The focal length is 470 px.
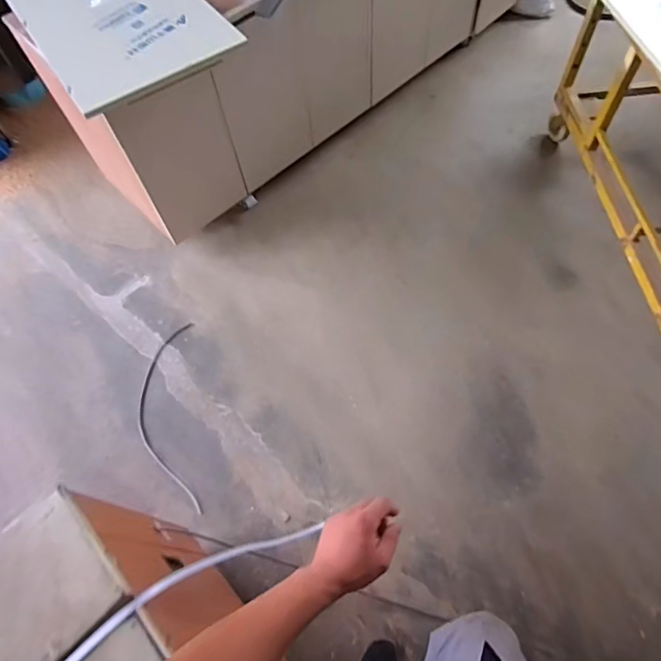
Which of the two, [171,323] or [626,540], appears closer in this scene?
[626,540]

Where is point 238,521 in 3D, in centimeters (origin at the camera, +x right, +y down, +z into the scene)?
(-29.0, 60.6, 147.5)

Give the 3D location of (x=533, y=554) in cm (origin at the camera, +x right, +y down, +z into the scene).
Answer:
(59.9, 66.0, 135.5)

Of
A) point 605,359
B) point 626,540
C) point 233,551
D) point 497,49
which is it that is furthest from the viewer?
point 497,49

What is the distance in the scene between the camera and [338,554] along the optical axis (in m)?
0.532

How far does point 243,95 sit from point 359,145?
66.3cm

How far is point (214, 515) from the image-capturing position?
1.483 m

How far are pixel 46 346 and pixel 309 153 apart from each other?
134.6cm

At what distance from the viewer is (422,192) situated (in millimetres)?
2071

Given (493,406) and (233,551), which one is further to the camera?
(493,406)

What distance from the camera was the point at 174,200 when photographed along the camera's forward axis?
5.764 ft

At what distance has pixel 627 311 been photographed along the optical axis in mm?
1656

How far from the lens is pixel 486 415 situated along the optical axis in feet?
5.087

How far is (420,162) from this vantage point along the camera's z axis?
6.945 ft

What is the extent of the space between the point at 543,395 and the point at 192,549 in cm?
119.3

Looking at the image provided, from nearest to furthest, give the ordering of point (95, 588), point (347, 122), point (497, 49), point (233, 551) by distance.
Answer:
1. point (95, 588)
2. point (233, 551)
3. point (347, 122)
4. point (497, 49)

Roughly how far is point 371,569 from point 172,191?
156.1 centimetres

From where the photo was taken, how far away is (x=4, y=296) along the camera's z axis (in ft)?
6.318

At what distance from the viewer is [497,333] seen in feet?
5.574

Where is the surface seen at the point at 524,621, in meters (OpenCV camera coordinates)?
(0.541, 0.812, 1.278)

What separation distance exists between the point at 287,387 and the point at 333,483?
36.9 cm

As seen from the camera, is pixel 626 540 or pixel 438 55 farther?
pixel 438 55

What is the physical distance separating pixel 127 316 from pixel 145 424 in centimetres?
46.7
